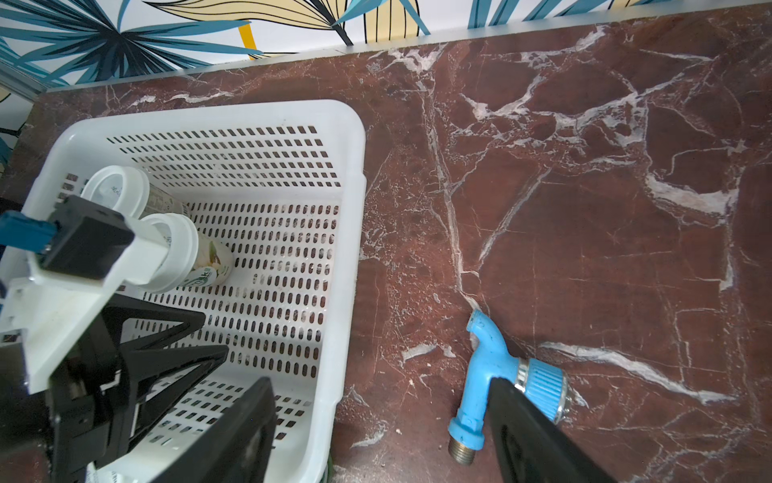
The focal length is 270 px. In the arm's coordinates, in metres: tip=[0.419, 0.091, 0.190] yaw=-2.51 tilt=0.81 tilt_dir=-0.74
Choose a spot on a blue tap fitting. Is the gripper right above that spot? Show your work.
Blue tap fitting: at (537, 378)
Where the gripper would land: (418, 356)
Error right in the image ≈ 0.091 m
Error up in the image ≈ -0.010 m
Image right, in the arm's axes = (cos(yaw), sin(yaw)) = (cos(-2.51), sin(-2.51)) = (-0.807, -0.590)
Image up, in the arm's axes = (-sin(yaw), cos(yaw)) = (0.590, -0.807)
Move = error right × image right + error up × image up = 0.091 × (-0.807, -0.590) + (-0.010) × (0.590, -0.807) = (-0.079, -0.046) m
Target = tip + move = (0.419, 0.091) + (-0.079, -0.046) = (0.340, 0.045) m
Length of the move = √((-0.079)² + (-0.046)²) = 0.091 m
Lined up (within 0.02 m)? 0.091 ≥ 0.02, so no
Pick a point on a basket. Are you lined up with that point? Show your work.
Basket: at (261, 166)
Where the gripper would land: (418, 356)
Error right in the image ≈ -0.156 m
Error up in the image ≈ 0.178 m
Image right, in the arm's axes = (cos(yaw), sin(yaw)) = (cos(-2.51), sin(-2.51)) = (-0.807, -0.590)
Image up, in the arm's axes = (-sin(yaw), cos(yaw)) = (0.590, -0.807)
Move = error right × image right + error up × image up = -0.156 × (-0.807, -0.590) + 0.178 × (0.590, -0.807) = (0.231, -0.052) m
Target = tip + move = (0.419, 0.091) + (0.231, -0.052) = (0.650, 0.039) m
Length of the move = √(0.231² + (-0.052)²) = 0.237 m
Lined up (within 0.02 m)? 0.237 ≥ 0.02, so no
